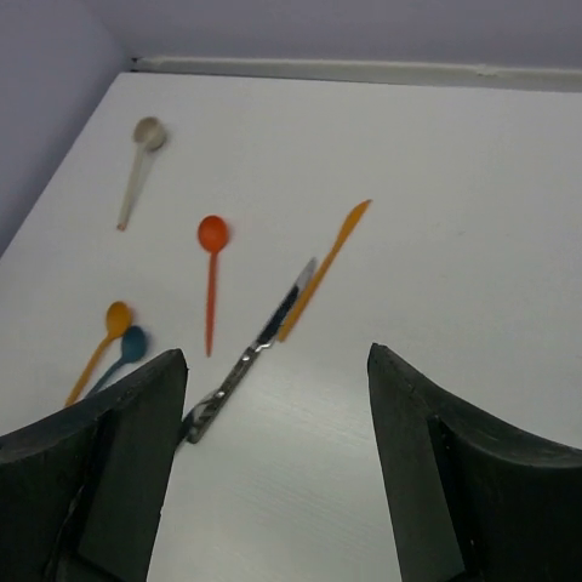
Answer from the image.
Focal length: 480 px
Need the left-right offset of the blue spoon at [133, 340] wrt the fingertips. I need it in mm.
From here, 180 millimetres left.

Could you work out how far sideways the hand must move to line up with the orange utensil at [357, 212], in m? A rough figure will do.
Probably 0.08 metres right.

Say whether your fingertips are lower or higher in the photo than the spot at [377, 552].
The fingertips are higher in the photo.

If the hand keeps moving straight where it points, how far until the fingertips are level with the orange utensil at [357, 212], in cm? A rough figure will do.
Close to 33 centimetres.

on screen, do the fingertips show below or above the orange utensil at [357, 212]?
The fingertips appear below the orange utensil at [357, 212] in the photo.

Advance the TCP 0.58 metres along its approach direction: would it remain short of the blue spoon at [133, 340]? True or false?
False

